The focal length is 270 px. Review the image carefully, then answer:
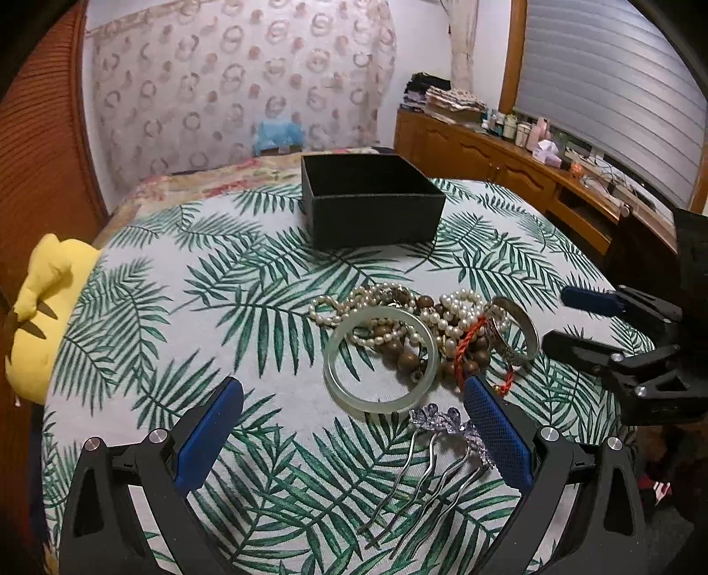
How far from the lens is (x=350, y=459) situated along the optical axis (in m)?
0.13

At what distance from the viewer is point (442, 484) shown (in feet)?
0.38

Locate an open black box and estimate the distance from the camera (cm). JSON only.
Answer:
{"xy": [376, 217], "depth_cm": 23.8}

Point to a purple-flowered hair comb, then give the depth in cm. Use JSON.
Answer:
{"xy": [445, 422], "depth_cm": 14.2}

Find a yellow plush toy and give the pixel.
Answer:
(40, 319)

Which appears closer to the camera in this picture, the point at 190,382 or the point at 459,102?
the point at 190,382

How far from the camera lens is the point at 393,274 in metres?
0.24

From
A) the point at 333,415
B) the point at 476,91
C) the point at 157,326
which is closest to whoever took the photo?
the point at 333,415

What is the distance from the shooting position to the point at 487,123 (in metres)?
1.40

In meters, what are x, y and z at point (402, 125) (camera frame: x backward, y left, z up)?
(-1.907, -0.401, 1.465)

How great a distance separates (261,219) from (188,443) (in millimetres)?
272

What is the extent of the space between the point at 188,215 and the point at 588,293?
1.453 feet

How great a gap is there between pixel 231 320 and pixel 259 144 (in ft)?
6.55

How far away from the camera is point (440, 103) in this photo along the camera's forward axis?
1418 mm

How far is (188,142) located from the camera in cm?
147.8

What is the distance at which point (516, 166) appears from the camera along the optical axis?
3.639 ft

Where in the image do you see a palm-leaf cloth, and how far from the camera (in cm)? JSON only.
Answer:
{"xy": [212, 309], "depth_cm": 19.8}

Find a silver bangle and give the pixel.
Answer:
(513, 330)

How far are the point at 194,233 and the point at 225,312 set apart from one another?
0.461ft

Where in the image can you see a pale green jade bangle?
[380,359]

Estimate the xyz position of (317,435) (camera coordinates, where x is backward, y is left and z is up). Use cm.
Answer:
(-14.2, 2.1, -7.7)

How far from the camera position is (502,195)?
0.41 meters

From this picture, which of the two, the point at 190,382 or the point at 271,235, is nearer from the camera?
the point at 190,382
